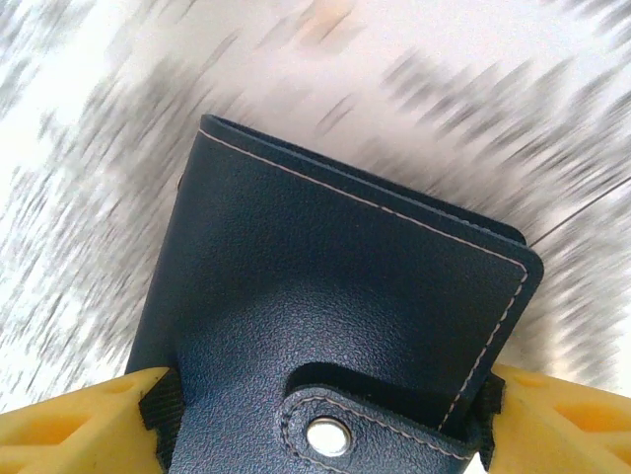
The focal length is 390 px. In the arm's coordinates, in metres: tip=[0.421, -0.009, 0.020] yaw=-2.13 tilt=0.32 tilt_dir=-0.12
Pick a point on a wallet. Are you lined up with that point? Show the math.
Wallet: pixel (320, 290)
Spot straight below the gripper: (323, 383)
Error right in the image ≈ 0.002 m
Error up in the image ≈ 0.027 m
Image right, in the arm's axes = (cos(yaw), sin(yaw)) = (cos(-2.13), sin(-2.13)) = (-0.531, -0.848)
Image up, in the arm's axes = (-sin(yaw), cos(yaw)) = (0.848, -0.531)
Move = error right * image right + error up * image up = 0.002 * (-0.531, -0.848) + 0.027 * (0.848, -0.531) = (0.022, -0.016) m
Goal = tip + move = (0.421, -0.009) + (0.022, -0.016) = (0.443, -0.025) m
Distance to move = sqrt(0.022^2 + (-0.016)^2) = 0.027 m
Lined up (within 0.02 m)? 0.027 >= 0.02, so no
